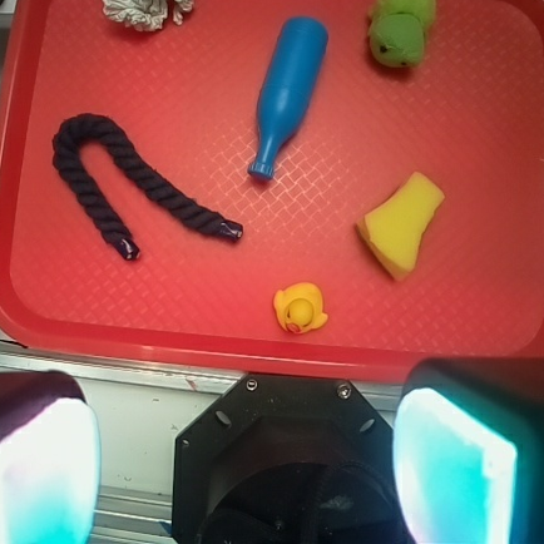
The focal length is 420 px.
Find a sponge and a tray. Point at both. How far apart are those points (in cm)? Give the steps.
Sponge: at (401, 226), depth ≈ 26.0 cm
Tray: at (40, 306), depth ≈ 28.6 cm
Gap across the image ≈ 24.7 cm
Depth gap = 28.6 - 26.0 = 2.6 cm
Total distance = √(gap across the image² + depth gap²) = √(24.7² + 2.6²) = 24.8 cm
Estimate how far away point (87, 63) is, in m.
0.301
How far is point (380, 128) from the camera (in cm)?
29.2
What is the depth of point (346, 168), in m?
0.289
